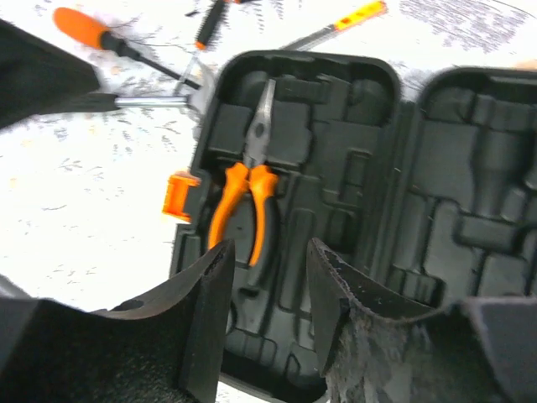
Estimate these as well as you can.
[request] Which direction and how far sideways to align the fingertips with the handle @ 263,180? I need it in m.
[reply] 0.005 m to the left
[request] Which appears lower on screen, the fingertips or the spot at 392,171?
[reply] the fingertips
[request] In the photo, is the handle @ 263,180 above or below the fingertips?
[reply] above
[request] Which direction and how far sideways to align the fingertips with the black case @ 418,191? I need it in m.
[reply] 0.098 m to the right
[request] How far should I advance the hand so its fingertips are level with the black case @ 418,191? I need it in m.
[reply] 0.065 m
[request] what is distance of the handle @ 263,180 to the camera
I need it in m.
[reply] 0.251 m
